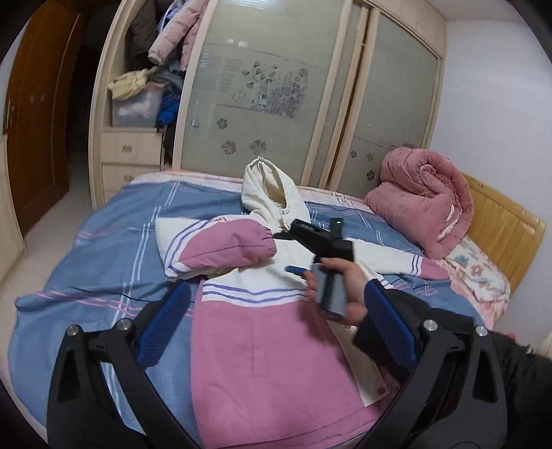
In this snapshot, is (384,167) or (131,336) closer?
(131,336)

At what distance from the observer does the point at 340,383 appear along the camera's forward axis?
10.38 inches

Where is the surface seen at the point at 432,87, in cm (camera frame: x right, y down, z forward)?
(131.0, -111.1, 115.2)

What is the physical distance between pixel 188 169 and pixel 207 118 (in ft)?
0.986

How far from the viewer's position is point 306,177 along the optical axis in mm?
1295

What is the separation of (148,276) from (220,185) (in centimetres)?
65.7

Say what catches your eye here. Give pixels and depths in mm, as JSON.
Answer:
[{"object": "bed", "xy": [104, 242], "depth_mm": 424}, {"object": "jacket", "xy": [262, 328], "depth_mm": 338}]

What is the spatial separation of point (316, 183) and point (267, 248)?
97.2 centimetres

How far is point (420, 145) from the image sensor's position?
139.8cm

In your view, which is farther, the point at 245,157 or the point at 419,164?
the point at 245,157

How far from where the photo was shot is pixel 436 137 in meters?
1.279

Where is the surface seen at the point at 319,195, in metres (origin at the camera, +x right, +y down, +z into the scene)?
(0.247, -0.136, 1.189)

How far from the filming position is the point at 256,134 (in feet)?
3.636

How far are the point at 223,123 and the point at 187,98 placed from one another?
0.810 feet

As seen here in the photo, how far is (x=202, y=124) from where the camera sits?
1.005 m

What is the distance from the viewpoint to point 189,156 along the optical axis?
1070 mm

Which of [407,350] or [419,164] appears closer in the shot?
[407,350]

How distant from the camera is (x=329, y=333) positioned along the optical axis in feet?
1.181
